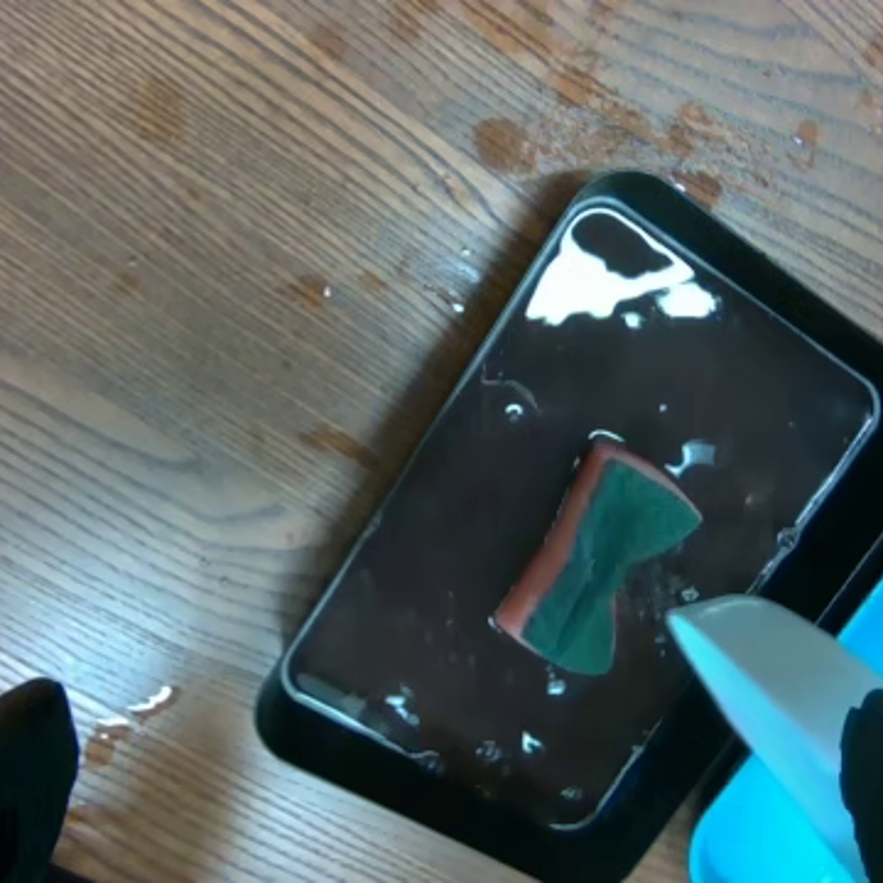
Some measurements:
Would a sideways shift to the camera's left take the gripper toward or away from the green-and-brown sponge?
away from
Facing the lens head-on, would the green-and-brown sponge be off to your left or right?
left
